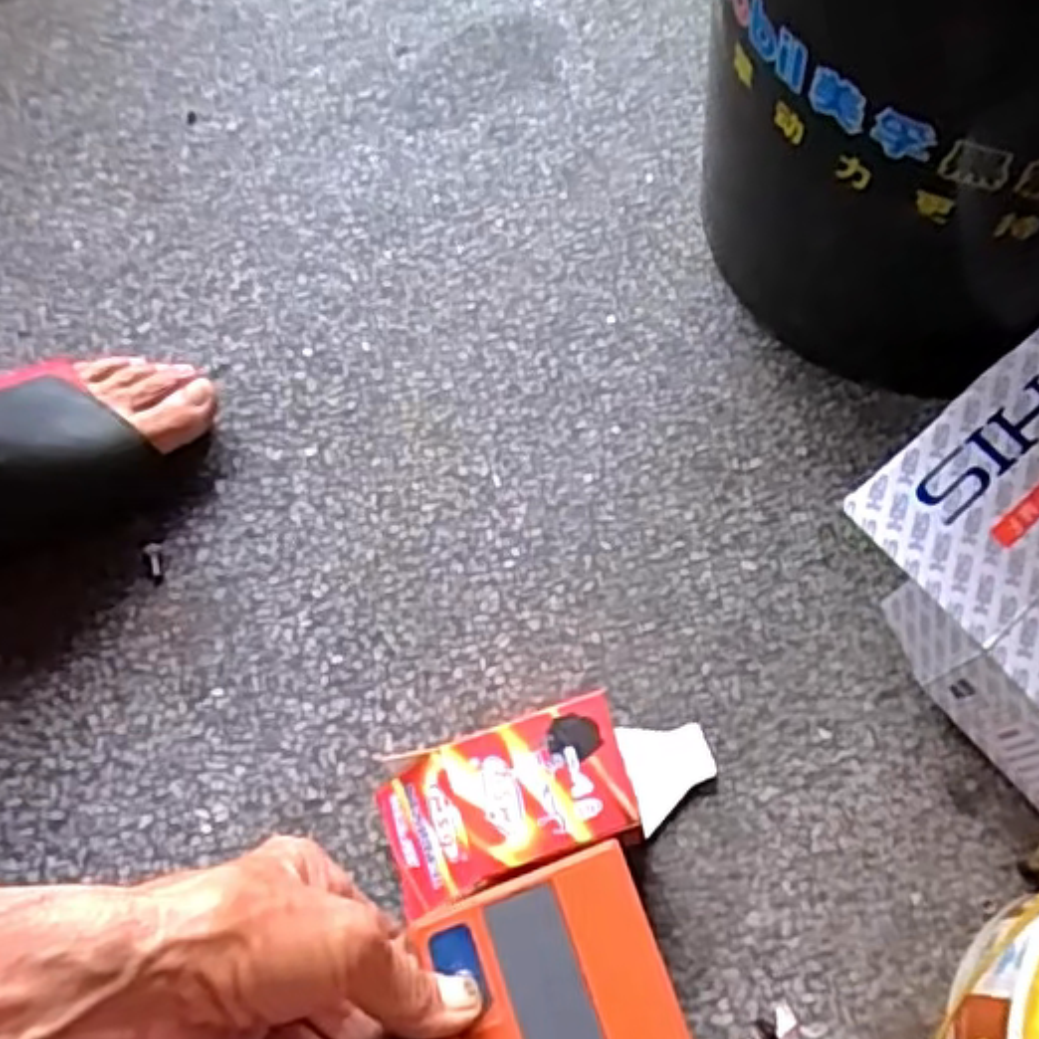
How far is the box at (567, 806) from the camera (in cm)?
51.5
